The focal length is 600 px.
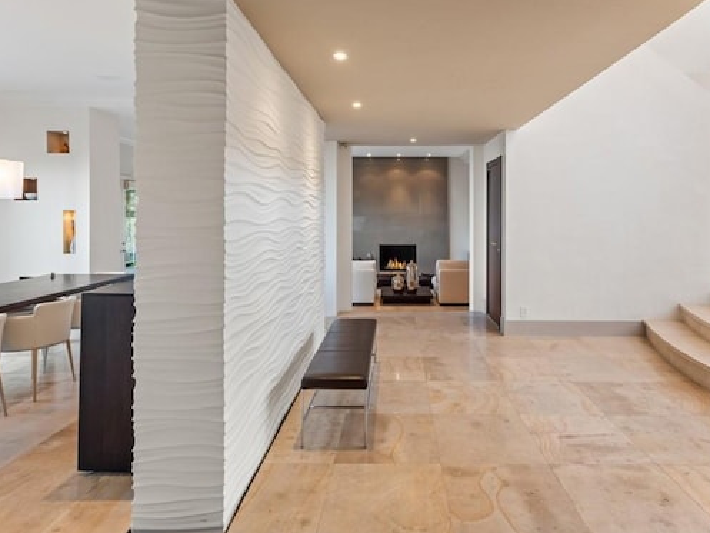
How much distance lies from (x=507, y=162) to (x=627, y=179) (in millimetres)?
1488

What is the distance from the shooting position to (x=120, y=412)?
332cm

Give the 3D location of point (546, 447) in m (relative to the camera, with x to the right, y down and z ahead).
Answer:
(1.19, 1.13, 3.64)

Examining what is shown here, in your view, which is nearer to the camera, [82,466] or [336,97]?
[82,466]

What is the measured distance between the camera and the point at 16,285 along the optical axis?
5.89 metres

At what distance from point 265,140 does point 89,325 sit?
145 centimetres

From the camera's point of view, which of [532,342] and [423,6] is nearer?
[423,6]

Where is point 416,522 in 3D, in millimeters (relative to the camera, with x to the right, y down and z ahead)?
(286, 1187, 2734)

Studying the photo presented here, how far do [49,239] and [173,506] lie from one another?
21.2 feet

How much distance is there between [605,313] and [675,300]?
851 mm

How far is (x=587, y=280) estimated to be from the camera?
290 inches

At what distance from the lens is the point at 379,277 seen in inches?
522

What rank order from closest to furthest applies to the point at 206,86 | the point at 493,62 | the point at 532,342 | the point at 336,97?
the point at 206,86 → the point at 493,62 → the point at 336,97 → the point at 532,342

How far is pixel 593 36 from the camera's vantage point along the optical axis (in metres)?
3.49

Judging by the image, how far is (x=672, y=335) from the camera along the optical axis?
6.39 metres

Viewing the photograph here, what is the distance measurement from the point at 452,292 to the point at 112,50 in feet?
21.5

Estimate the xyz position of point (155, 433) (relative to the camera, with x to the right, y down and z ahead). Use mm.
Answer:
(-907, 761, 2743)

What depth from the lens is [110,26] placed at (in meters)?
4.79

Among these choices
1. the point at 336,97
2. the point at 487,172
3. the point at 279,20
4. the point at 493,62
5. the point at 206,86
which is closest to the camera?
the point at 206,86

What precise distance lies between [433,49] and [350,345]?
2.14 meters

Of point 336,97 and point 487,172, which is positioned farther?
point 487,172

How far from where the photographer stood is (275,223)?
4003mm

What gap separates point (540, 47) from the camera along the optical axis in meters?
3.74
